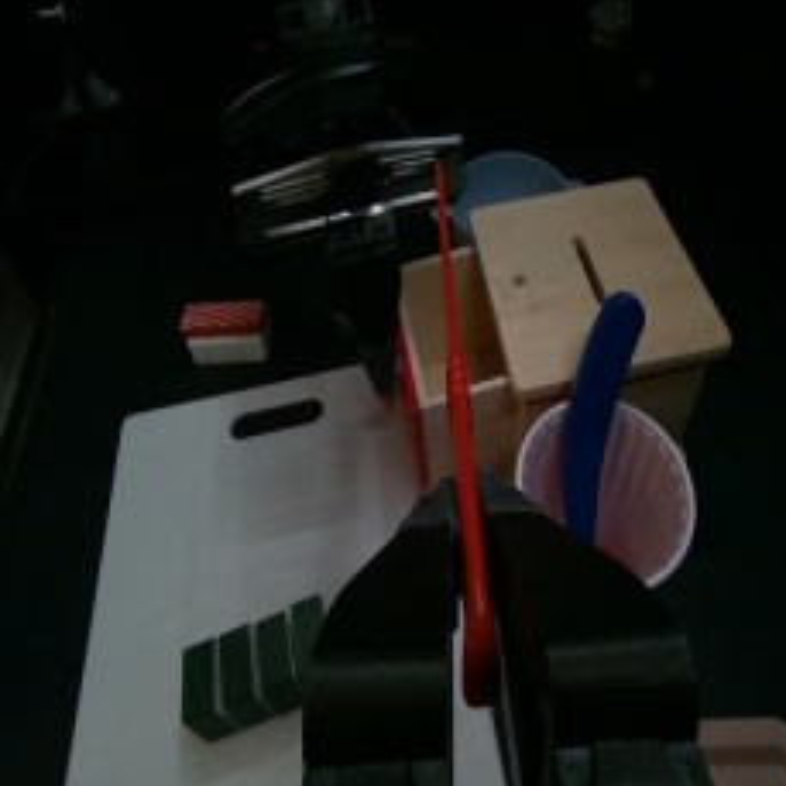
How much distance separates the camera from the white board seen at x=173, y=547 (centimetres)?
Estimated at 41.8 centimetres.
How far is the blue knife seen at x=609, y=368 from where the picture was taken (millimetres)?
I'd estimate 313 millimetres.
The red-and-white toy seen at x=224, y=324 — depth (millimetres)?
The red-and-white toy seen at x=224, y=324 sits about 493 millimetres away.
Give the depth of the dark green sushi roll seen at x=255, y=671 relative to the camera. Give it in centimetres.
About 33.4 centimetres from the camera.
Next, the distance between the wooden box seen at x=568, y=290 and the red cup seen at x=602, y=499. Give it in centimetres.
Roughly 11.2 centimetres in a straight line.
